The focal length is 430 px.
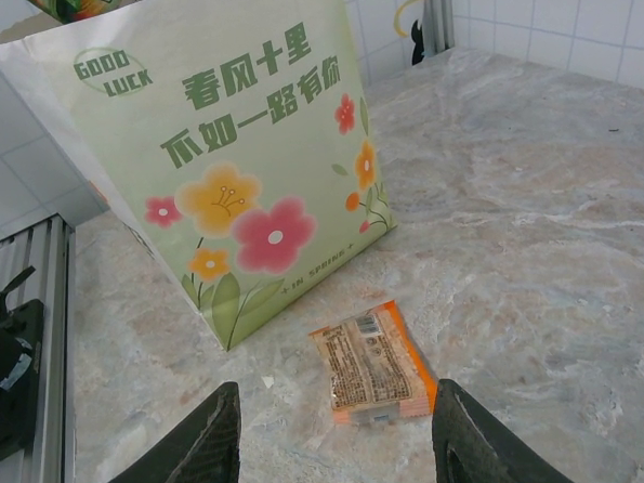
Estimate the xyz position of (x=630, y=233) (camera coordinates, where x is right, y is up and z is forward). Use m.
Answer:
(0.259, 0.007, 0.348)

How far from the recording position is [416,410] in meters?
0.281

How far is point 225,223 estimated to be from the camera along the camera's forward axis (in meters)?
0.300

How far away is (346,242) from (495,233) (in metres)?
0.140

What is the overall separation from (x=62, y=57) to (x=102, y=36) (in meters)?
0.022

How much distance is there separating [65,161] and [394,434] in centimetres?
61.3

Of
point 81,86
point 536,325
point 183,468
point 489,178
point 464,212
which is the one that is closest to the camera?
point 183,468

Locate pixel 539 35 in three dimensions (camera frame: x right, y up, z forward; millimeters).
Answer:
(321, 304, 619)

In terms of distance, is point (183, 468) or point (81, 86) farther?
point (81, 86)

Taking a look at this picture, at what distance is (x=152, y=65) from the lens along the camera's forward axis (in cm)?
22.7

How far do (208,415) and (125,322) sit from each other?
16.22 inches

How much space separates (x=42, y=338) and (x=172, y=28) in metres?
0.385

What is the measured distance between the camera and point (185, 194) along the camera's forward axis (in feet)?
0.905

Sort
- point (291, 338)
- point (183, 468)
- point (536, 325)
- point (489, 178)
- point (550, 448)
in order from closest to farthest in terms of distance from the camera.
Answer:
point (183, 468) → point (550, 448) → point (536, 325) → point (291, 338) → point (489, 178)

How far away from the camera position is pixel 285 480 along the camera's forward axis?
27.7 cm

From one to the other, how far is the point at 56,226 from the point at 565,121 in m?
0.714

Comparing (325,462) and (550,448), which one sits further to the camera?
(325,462)

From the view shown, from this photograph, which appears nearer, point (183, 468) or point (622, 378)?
point (183, 468)

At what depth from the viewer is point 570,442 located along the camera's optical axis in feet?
0.812

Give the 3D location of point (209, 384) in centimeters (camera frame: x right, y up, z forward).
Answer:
(-9.4, -11.9, 35.1)

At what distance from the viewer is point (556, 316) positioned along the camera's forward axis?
310mm

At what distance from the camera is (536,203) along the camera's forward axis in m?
0.406

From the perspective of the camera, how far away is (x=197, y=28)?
0.229 metres
